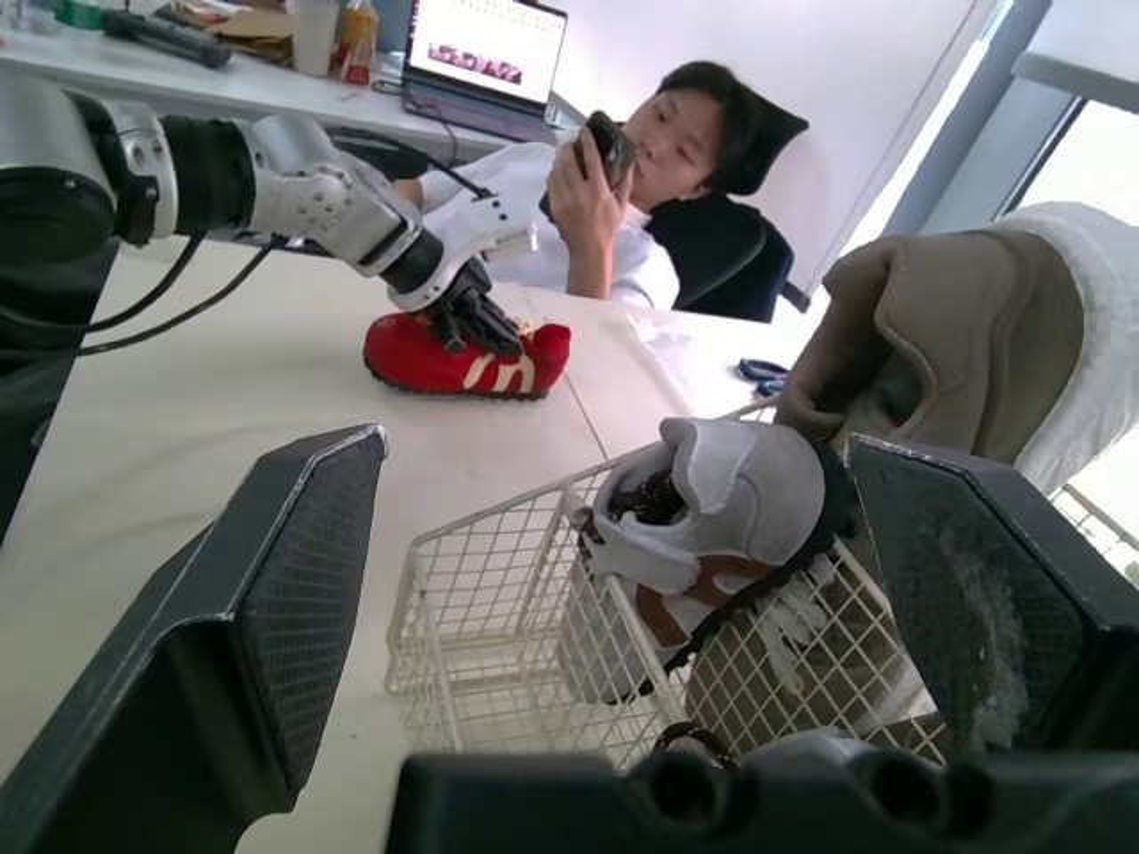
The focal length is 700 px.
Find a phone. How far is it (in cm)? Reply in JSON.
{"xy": [614, 146], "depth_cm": 82.4}
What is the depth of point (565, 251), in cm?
97.5
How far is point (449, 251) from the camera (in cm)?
49.0
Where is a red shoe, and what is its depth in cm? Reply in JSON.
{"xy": [404, 356], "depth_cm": 54.4}
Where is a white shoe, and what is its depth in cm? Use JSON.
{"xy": [709, 516], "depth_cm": 23.7}
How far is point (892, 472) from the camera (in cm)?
9.0
